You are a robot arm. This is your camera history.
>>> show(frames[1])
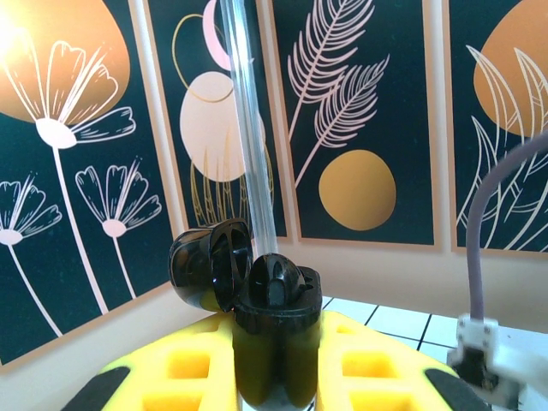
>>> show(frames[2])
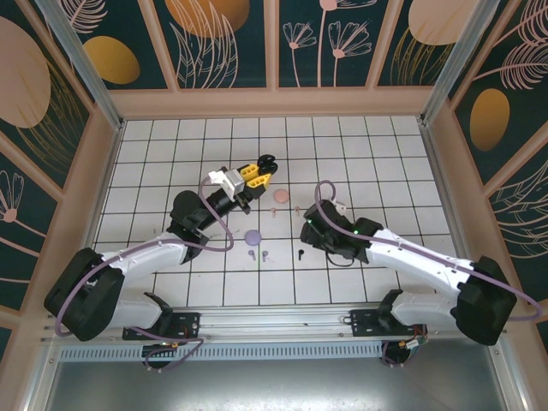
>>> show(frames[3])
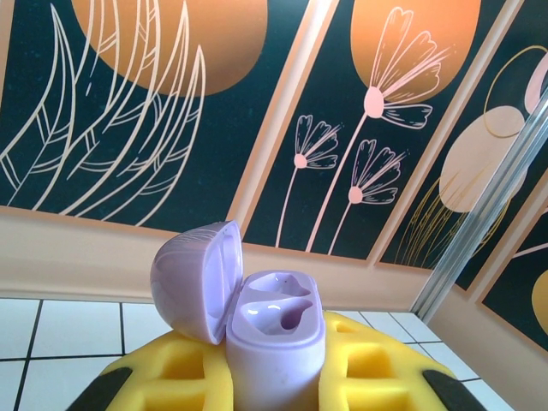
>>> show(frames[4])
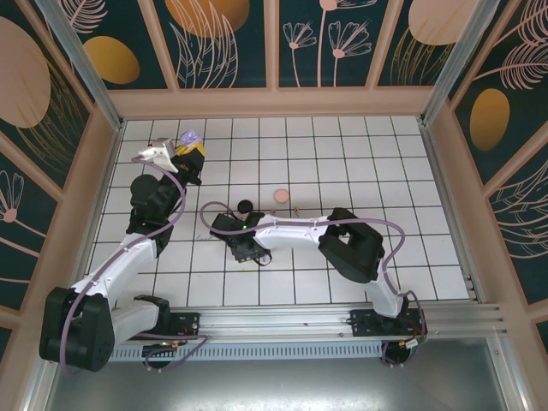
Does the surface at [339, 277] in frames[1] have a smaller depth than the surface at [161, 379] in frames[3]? no
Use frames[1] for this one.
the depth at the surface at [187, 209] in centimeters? 70.7 cm
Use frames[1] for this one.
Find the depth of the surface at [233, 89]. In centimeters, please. 82.3 cm
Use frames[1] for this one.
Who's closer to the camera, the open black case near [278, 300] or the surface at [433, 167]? the open black case near [278, 300]
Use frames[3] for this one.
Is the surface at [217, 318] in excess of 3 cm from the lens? yes
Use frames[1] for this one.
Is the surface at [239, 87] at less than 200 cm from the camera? yes
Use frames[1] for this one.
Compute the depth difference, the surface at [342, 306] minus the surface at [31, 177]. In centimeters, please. 23.2 cm
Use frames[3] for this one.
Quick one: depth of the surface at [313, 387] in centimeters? 6.3 cm
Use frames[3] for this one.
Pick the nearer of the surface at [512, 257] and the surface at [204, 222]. the surface at [204, 222]
